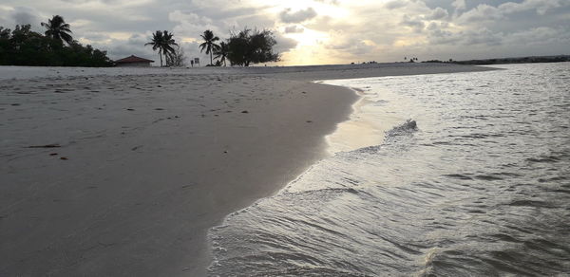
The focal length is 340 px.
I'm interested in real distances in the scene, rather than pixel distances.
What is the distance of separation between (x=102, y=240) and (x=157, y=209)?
45 cm

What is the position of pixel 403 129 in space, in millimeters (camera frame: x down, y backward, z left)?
(-153, -5781, -2007)

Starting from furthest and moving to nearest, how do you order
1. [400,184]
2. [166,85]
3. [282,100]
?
1. [166,85]
2. [282,100]
3. [400,184]

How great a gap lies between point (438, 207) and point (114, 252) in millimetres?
2224

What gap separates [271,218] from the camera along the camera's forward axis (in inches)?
88.4

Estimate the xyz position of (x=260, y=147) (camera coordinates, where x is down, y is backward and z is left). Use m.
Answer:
(0.11, -4.06, 0.29)

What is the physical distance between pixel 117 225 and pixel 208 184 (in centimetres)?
86

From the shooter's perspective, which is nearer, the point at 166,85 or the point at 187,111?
the point at 187,111

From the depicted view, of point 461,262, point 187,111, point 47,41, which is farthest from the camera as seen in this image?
point 47,41

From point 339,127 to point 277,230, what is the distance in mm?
4070

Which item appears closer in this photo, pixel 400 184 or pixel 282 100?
pixel 400 184

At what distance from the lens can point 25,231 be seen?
1.86m

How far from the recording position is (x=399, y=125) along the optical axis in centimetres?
617

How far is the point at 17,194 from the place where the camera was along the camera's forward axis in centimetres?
231

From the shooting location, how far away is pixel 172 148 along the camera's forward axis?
12.1ft

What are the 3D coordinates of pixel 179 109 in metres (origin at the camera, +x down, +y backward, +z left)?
(-0.53, -6.22, 1.93)

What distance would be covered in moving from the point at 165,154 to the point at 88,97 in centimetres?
468

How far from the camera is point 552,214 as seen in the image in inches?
97.8

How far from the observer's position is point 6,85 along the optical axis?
8680 millimetres

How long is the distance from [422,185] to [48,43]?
41713 mm

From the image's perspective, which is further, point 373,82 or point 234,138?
point 373,82

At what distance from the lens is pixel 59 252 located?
1.67 m

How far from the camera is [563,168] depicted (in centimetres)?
361
